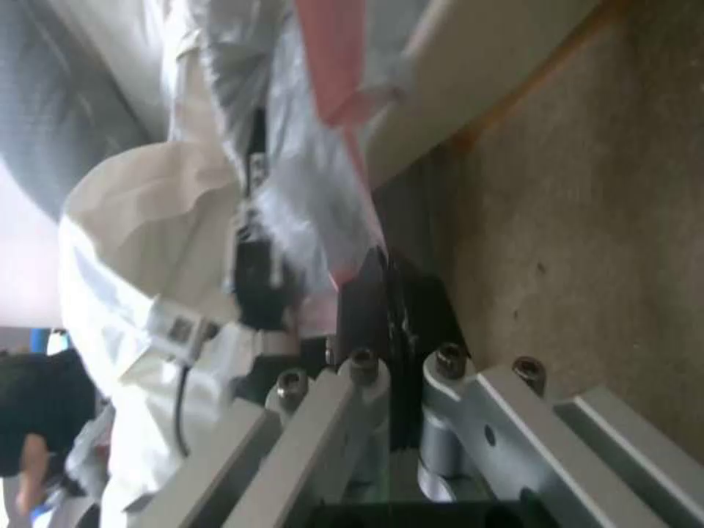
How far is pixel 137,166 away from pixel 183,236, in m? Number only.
0.065
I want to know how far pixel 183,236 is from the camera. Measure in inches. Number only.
13.3
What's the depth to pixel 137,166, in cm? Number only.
33.4
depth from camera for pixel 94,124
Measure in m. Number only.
0.566
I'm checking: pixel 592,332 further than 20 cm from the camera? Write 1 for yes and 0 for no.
1
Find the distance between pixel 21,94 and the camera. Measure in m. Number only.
0.550
